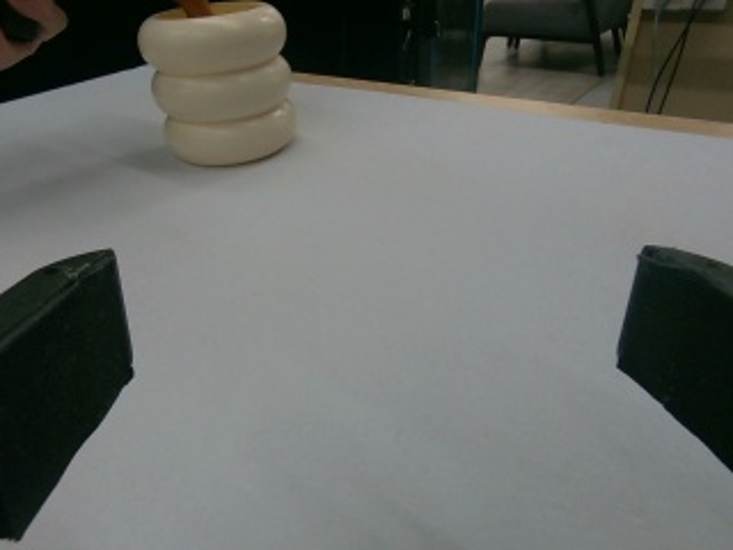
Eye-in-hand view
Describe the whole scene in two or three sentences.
A pale tabletop fills most of the view, with a cream-coloured holder shaped like three stacked rings standing near the far left. Two dark gripper fingers reach in from the left and right edges. In the background there is part of a grey seat with dark legs, and some cables hang at the upper right.
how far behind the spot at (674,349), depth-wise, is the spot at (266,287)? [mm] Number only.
155
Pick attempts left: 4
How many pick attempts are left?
There are 4 pick attempts left.
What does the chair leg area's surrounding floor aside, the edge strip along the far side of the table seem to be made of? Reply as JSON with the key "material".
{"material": "wood"}
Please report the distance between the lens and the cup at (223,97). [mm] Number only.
331
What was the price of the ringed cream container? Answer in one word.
Unknown
